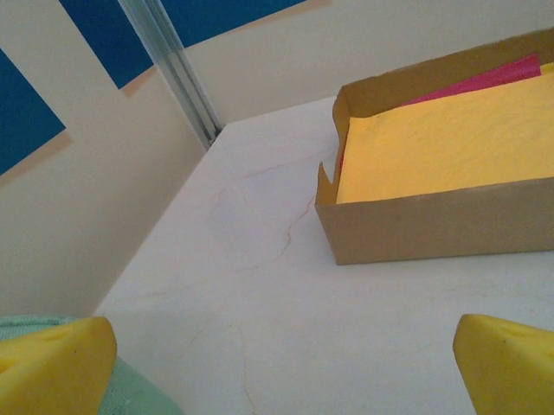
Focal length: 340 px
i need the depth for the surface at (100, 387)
8.9cm
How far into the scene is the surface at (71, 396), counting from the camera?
7.7cm
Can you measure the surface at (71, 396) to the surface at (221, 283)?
20.9cm
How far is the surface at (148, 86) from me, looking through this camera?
51.7cm
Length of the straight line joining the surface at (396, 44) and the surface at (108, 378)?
52.3cm
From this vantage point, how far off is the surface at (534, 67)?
31.5cm
